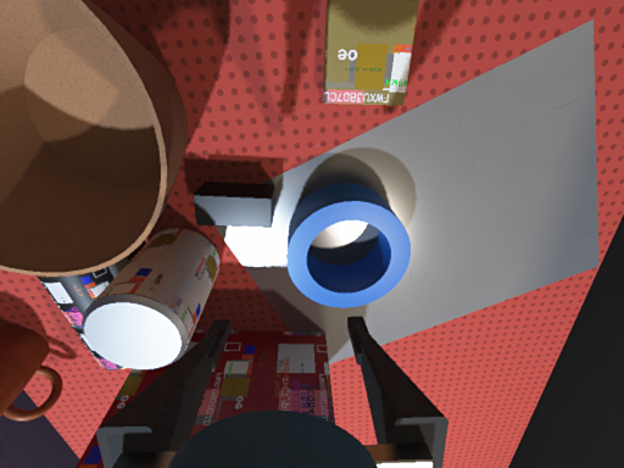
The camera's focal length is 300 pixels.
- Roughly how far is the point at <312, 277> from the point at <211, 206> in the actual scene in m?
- 0.11 meters
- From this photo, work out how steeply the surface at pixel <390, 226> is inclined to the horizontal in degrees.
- 0 deg
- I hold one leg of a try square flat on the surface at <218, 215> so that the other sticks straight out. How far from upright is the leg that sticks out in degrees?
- 0 deg
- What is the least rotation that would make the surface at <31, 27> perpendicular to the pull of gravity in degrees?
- 76 deg
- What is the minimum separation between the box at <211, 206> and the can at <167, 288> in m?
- 0.03 meters
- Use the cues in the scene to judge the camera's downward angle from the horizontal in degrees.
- 62 deg
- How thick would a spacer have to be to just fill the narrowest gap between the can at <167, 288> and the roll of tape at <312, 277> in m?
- 0.07 meters
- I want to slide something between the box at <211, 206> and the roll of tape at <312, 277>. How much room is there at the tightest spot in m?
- 0.02 meters
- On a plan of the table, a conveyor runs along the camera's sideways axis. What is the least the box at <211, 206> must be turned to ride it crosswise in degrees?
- 82 deg
